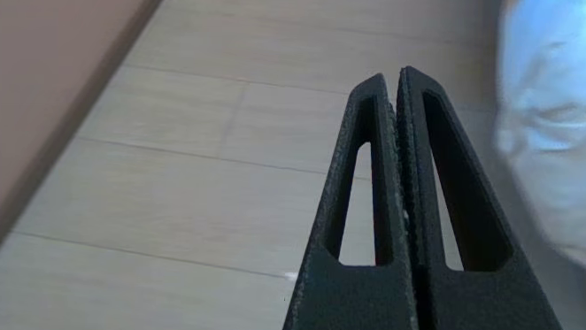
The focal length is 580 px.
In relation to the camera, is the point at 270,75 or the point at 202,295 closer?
the point at 202,295

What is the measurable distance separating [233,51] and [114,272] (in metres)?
0.50

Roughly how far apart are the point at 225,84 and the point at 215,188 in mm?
243

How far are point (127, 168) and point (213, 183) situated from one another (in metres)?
0.15

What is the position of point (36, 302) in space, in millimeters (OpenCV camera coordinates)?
(-354, 189, 851)

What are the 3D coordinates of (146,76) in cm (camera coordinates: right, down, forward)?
(-27.9, -17.2, 112.6)

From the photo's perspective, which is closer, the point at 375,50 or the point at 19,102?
the point at 19,102

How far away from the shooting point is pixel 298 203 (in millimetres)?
928

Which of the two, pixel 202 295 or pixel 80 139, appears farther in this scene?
pixel 80 139

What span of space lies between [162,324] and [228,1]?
732 millimetres

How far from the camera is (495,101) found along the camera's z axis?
3.392 ft

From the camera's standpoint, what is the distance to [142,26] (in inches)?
47.88

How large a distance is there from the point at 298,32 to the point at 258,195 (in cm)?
41.6

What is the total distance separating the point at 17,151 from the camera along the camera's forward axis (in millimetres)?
919

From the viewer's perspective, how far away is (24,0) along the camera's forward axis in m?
0.87

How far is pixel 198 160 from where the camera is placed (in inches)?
39.02

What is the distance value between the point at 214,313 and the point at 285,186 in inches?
9.13

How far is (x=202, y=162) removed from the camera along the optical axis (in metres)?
0.99

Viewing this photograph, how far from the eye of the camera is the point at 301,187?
3.098ft

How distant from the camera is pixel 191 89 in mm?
1099

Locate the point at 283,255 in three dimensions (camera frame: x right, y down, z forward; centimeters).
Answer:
(-1.1, 13.2, 87.1)
